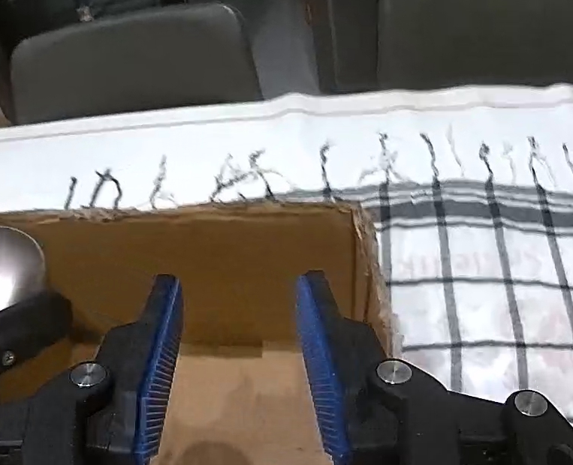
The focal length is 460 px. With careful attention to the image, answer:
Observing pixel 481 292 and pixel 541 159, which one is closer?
pixel 481 292

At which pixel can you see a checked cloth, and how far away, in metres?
(569, 289), 0.329 metres

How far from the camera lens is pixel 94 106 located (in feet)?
1.889

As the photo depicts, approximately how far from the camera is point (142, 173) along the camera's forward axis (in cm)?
48.2

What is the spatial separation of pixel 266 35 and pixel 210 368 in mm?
2199

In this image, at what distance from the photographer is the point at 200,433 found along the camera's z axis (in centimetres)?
29.2

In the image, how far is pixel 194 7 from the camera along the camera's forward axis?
1.689 feet

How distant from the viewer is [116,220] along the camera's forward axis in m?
0.236

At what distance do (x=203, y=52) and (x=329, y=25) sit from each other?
45.88 inches

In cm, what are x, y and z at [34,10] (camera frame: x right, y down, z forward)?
(-89.5, -77.7, 133.1)

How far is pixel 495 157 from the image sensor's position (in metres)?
0.436

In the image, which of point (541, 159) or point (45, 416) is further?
point (541, 159)

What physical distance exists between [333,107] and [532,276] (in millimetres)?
294

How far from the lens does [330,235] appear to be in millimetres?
229

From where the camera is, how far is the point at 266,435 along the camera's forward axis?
287 millimetres

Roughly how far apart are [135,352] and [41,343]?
66 millimetres

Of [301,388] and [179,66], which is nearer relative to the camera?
[301,388]

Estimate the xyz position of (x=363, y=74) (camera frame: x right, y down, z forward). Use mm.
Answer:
(300, -585, 1655)
